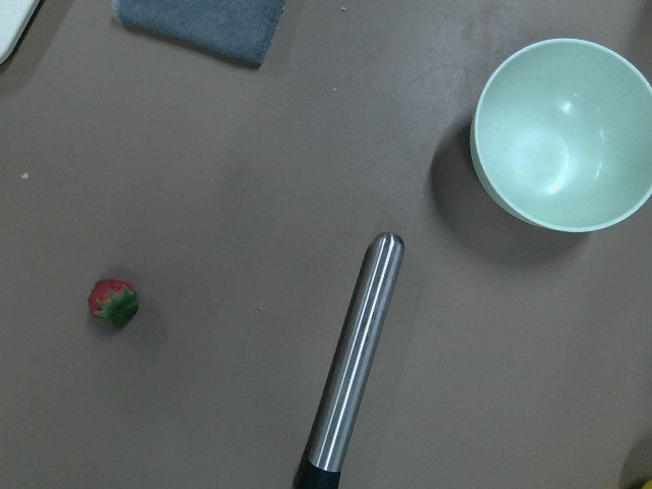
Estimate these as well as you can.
### Suppose the picture is rotated 270 degrees clockwise. Is the strawberry seen at x=114, y=297 then in the bottom or top half? Return JSON.
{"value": "bottom"}

### Which way should the strawberry seen at x=114, y=297 slide to get closer to the centre of the photo, left or right? Return JSON.
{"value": "right"}

